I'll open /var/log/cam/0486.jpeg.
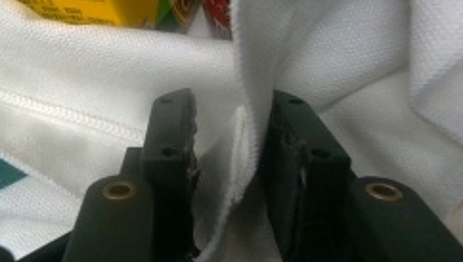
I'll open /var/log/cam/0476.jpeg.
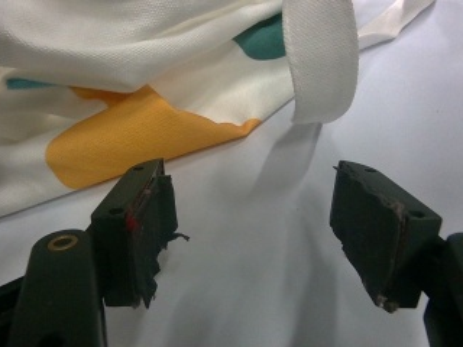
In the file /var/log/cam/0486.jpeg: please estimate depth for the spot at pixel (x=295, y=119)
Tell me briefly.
Estimated at 0.084 meters.
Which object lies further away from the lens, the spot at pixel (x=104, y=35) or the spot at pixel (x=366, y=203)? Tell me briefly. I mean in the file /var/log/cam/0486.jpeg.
The spot at pixel (x=104, y=35), by depth.
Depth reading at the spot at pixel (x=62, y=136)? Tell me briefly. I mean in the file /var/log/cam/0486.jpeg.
0.097 meters, roughly.
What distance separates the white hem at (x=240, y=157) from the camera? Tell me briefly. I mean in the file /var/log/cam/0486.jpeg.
Around 0.087 meters.
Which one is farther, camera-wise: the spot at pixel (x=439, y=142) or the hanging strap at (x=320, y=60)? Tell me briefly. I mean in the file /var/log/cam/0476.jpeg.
the spot at pixel (x=439, y=142)
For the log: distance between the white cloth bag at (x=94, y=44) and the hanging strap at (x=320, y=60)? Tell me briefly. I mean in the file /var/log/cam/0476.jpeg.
About 0.078 meters.
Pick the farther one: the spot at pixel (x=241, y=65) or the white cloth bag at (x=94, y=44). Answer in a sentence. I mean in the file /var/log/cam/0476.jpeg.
The spot at pixel (x=241, y=65) sits farther back.
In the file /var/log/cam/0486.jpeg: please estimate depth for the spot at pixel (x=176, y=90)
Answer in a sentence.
That's 0.096 meters.
